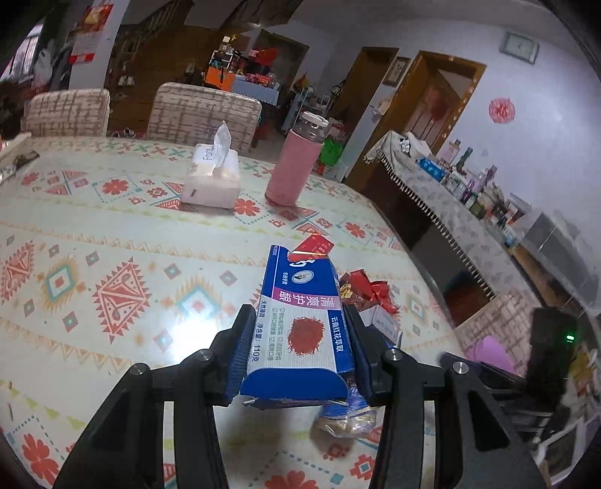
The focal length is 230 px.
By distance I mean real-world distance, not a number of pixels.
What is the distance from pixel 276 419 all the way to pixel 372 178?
1.762m

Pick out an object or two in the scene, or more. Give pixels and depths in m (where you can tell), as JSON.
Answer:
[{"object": "purple basket", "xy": [488, 352]}, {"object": "pink bottle", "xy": [295, 169], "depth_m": 0.404}, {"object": "cluttered sideboard", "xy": [451, 203], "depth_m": 1.060}, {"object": "blue-and-white toothpaste box", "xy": [301, 320], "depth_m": 0.106}, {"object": "patterned table", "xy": [94, 263]}, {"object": "tissue box", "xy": [212, 179], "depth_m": 0.328}]

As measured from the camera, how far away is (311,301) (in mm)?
119

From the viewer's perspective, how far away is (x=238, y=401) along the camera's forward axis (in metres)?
0.177

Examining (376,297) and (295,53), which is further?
(295,53)

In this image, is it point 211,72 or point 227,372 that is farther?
point 211,72

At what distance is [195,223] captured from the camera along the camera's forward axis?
322 mm

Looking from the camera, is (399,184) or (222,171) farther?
(399,184)

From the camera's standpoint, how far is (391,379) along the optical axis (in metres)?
0.068

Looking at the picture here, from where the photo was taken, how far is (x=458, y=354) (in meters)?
0.341

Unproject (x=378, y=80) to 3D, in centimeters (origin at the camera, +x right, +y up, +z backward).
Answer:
(112.1, 239.1, -248.1)

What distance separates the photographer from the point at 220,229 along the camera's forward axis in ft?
1.099

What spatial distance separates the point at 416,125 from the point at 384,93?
0.560 metres

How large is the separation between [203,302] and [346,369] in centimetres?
20.1

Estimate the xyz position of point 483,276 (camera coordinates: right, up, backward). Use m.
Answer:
(0.891, -0.128, -0.849)

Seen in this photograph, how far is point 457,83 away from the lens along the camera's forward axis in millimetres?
1731

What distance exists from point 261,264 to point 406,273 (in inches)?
12.73

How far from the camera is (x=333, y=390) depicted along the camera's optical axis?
0.254ft
